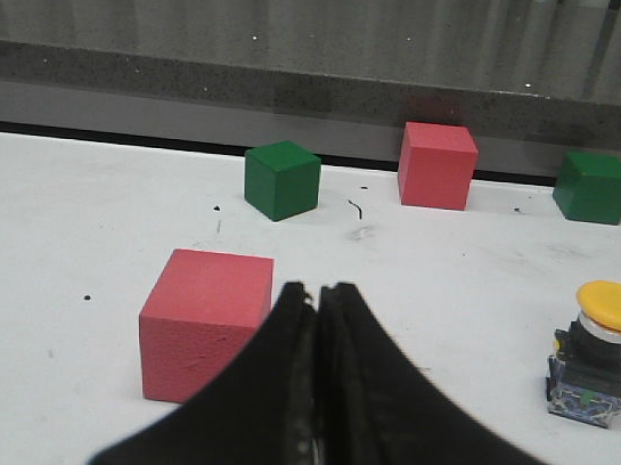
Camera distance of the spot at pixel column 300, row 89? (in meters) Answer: The camera is 0.541 m from the spot at pixel column 300, row 89.
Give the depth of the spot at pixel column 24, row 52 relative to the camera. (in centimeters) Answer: That's 54.6 cm.
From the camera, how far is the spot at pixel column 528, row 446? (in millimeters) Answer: 306 mm.
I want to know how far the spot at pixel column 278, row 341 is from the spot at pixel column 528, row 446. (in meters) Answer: They're about 0.262 m apart.
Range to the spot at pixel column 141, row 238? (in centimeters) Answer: Approximately 44.2 cm.
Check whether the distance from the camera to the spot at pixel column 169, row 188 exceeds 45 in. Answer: No.
